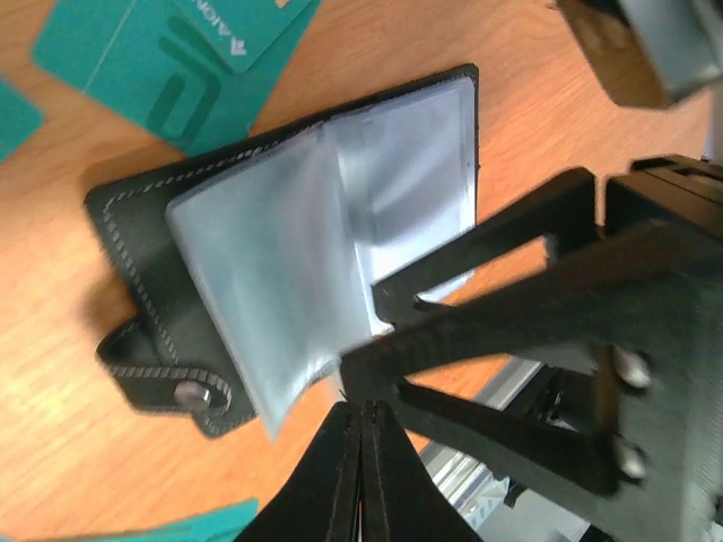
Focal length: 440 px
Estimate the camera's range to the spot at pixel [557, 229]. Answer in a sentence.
The depth is 0.134 metres.
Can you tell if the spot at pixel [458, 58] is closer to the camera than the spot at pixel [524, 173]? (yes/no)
yes
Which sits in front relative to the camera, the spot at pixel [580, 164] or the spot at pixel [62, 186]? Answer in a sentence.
It's the spot at pixel [62, 186].
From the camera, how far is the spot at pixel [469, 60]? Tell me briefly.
Depth: 0.183 metres.
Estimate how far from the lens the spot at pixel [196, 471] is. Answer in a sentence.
The depth is 0.172 metres.
